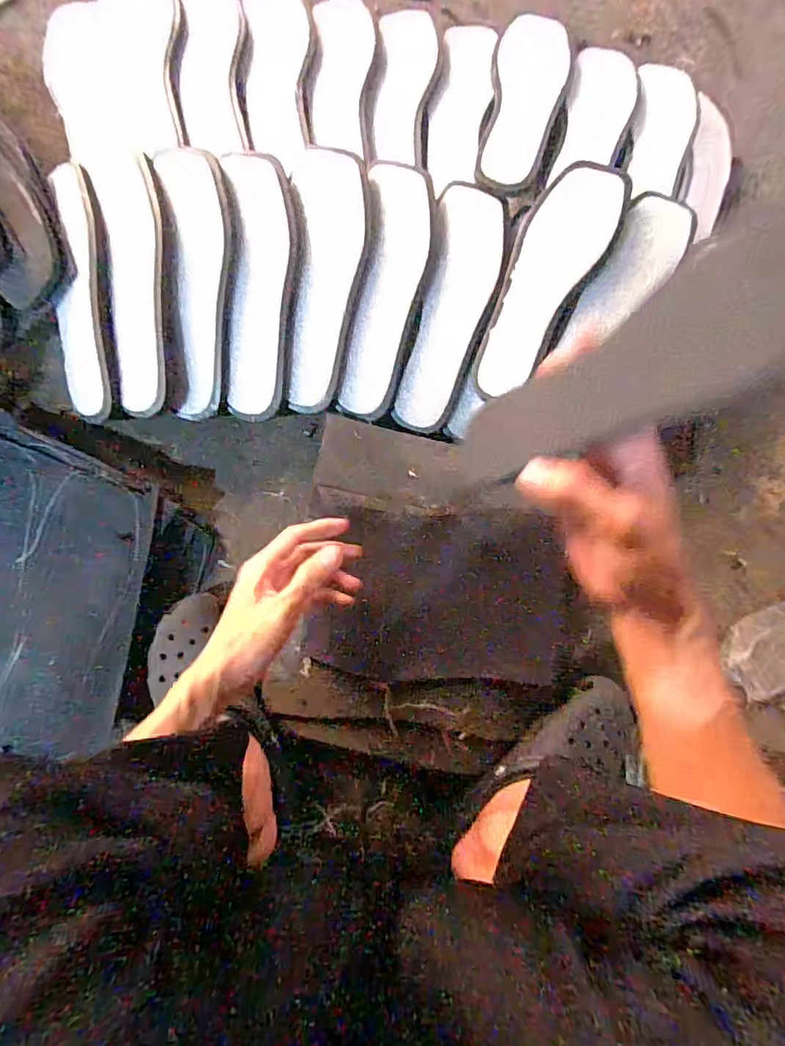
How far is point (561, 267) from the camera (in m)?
0.510
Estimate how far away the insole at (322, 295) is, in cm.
52.3
